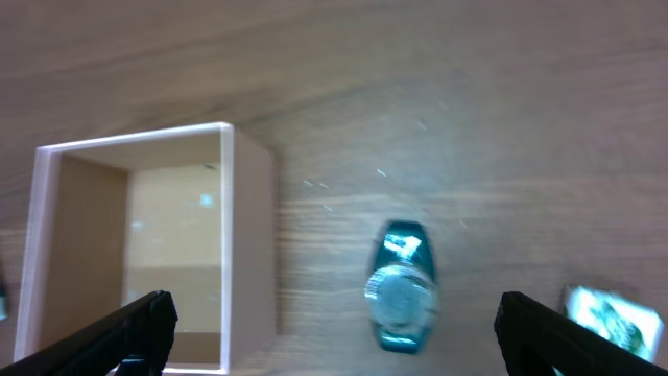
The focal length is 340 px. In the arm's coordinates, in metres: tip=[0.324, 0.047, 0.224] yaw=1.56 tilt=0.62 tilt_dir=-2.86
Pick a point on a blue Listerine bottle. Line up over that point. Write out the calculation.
Blue Listerine bottle: at (400, 291)
Going straight down, the gripper lands at: (380, 263)
Offset right in the image ≈ 0.019 m
Offset up in the image ≈ -0.002 m
Image right, in the arm's axes = (cos(yaw), sin(yaw)) = (cos(1.56), sin(1.56)) = (0.011, 1.000)
Image up, in the arm's axes = (-sin(yaw), cos(yaw)) = (-1.000, 0.011)
Move = offset right × image right + offset up × image up = 0.019 × (0.011, 1.000) + (-0.002) × (-1.000, 0.011) = (0.002, 0.019) m
Target = tip + move = (0.324, 0.047) + (0.002, 0.019) = (0.326, 0.066) m
Distance to move = √(0.002² + 0.019²) = 0.019 m
Already lined up (within 0.02 m)? 0.019 < 0.02, so yes
